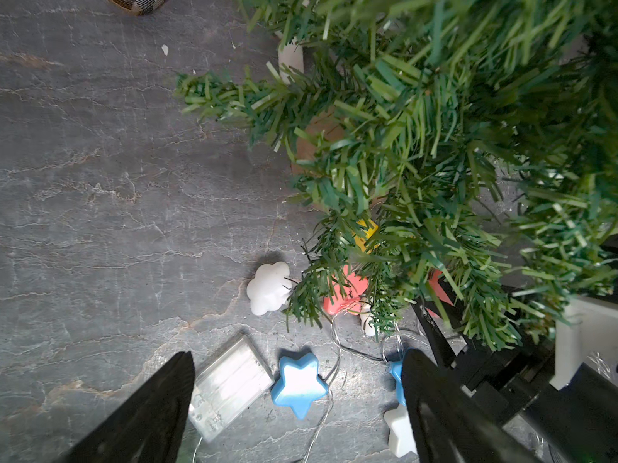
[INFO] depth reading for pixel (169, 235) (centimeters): 25
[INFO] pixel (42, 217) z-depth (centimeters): 22
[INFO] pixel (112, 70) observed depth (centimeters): 24
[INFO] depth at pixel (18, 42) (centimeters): 22
